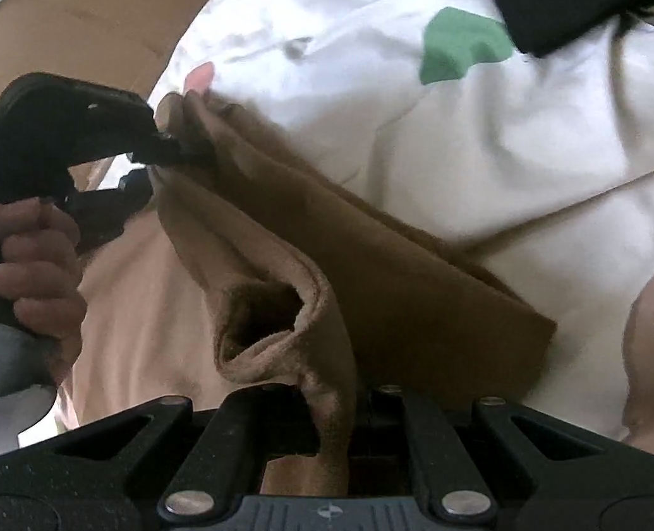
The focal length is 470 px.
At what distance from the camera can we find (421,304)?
0.488 feet

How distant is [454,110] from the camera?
0.194m

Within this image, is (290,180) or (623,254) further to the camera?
(290,180)

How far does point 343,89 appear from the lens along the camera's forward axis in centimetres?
24.7

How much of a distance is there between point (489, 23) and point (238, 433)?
0.199m

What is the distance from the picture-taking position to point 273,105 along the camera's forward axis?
0.942 feet

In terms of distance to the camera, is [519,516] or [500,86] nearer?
[519,516]

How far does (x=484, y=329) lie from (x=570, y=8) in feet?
0.417

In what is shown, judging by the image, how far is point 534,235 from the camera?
0.161 metres

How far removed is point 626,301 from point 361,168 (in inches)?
5.41

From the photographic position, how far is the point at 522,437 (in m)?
0.072

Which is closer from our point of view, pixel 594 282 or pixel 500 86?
pixel 594 282

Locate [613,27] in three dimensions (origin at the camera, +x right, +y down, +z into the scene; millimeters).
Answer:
(112, -93, 141)

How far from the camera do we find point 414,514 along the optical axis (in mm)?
55

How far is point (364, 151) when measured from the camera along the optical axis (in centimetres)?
22.6

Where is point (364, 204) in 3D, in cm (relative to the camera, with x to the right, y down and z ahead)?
(1.7, -2.8, 21.3)

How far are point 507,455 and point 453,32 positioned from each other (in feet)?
0.649
